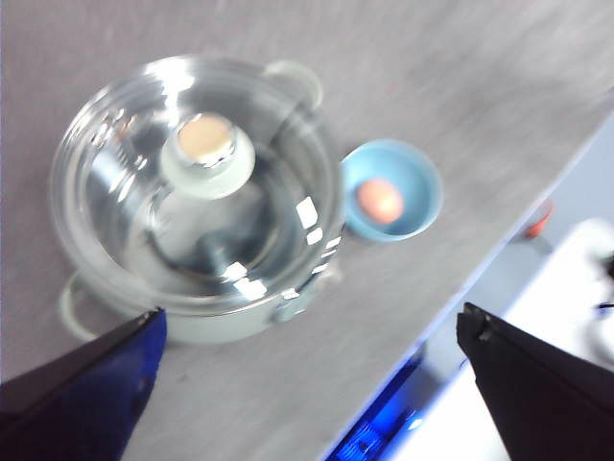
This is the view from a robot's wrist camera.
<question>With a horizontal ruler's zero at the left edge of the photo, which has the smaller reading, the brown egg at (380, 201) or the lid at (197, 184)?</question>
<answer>the lid</answer>
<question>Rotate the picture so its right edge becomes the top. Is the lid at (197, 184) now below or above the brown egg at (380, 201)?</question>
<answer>below</answer>
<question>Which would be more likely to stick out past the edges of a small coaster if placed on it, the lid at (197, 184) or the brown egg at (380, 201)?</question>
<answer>the lid</answer>
